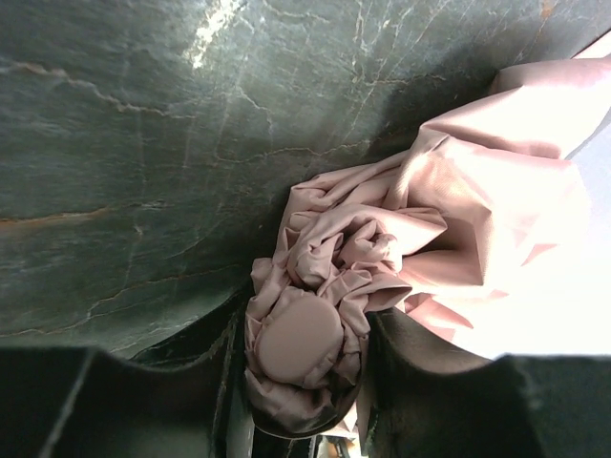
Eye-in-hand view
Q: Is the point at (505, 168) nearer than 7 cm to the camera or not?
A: No
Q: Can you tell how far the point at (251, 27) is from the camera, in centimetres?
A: 6.7 cm
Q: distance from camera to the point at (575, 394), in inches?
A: 1.2 in
